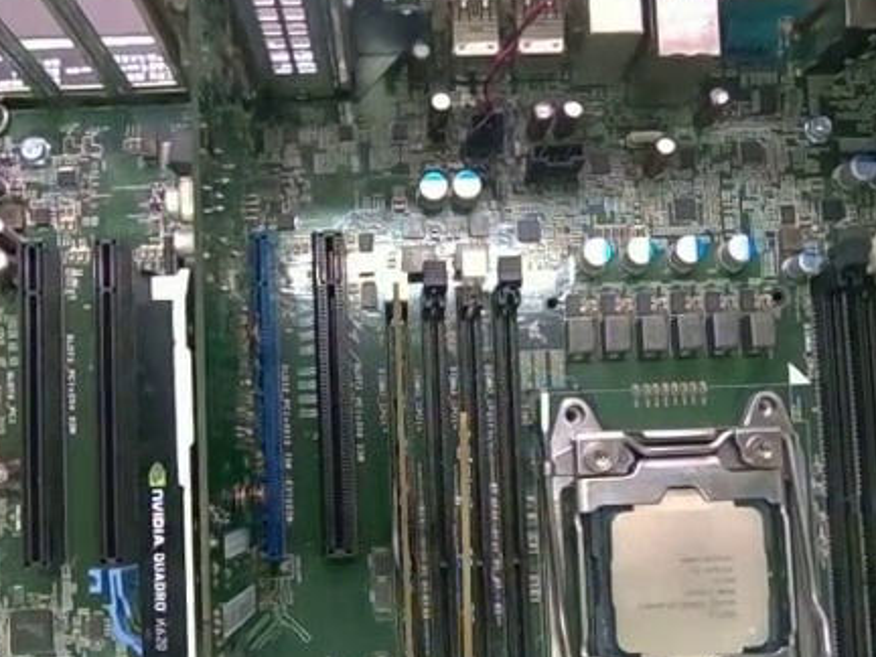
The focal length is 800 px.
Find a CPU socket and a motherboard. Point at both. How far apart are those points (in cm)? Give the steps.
CPU socket: pixel (688, 625), depth ~ 22.0 cm
Motherboard: pixel (408, 428), depth ~ 22.7 cm
Gap in the image plane ~ 9.4 cm
Depth gap = 22.7 - 22.0 = 0.7 cm
Distance = sqrt(gap in the image plane**2 + depth gap**2) = sqrt(9.4**2 + 0.7**2) = 9.4 cm
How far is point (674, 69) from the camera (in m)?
0.215
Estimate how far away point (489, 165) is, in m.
0.234
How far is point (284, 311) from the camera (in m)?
0.229
